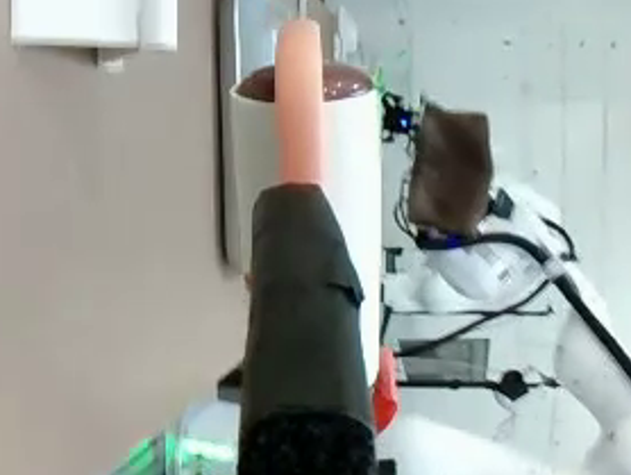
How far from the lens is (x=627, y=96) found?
12.464 feet

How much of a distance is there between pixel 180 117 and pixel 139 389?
0.273 m

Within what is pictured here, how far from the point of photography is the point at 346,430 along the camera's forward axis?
0.103 m

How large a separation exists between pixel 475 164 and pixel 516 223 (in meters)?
0.222

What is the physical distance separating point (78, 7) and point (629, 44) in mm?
3760

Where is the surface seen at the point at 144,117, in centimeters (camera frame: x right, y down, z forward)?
(-15.0, -10.7, 71.3)

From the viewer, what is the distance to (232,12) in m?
0.897

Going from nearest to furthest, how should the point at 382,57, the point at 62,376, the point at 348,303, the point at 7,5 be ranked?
the point at 348,303, the point at 7,5, the point at 62,376, the point at 382,57

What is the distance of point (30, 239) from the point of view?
526 mm

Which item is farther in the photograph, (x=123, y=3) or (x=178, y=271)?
(x=178, y=271)

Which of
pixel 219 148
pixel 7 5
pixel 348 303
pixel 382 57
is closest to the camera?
pixel 348 303

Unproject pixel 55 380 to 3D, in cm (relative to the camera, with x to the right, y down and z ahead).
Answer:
(-18.4, 10.2, 56.0)

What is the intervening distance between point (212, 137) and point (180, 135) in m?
0.100

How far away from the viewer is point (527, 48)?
389.6 centimetres

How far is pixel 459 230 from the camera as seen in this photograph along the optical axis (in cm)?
105.9

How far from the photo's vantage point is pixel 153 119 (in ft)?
2.417

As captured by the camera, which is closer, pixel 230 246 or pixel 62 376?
pixel 62 376

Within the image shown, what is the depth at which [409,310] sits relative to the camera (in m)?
2.421

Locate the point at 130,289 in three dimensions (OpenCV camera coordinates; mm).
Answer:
(-157, 44, 689)

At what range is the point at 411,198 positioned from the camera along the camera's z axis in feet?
3.451

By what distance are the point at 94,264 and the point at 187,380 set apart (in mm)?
257

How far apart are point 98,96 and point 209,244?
0.305 meters

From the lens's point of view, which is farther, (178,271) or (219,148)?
(219,148)
